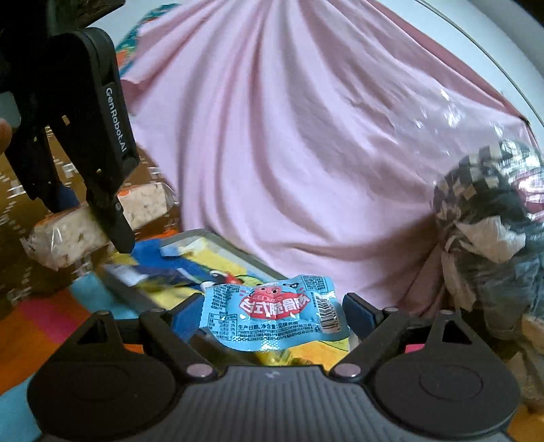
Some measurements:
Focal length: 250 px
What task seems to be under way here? It looks like packaged items are being picked up and moved into or out of an open container.
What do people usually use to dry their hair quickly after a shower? A hair dryer
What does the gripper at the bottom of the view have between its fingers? It has a shiny, mostly blue packet with coloured markings between its fingers.
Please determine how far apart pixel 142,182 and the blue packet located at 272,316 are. around 34.6 centimetres
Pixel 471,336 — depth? around 6.1 centimetres
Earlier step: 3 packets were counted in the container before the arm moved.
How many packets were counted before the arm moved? 3 packets were counted before the arm moved.
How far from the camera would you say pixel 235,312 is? around 13.0 centimetres
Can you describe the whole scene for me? A black gripper is in the foreground with a shiny, colourful packet at its fingers, in front of an open container with more colourful items in it. Pink cloth is draped behind, with a bulging clear plastic bag on the right. Another black mechanical arm part reaches in from the left, near a pale item in clear wrapping.
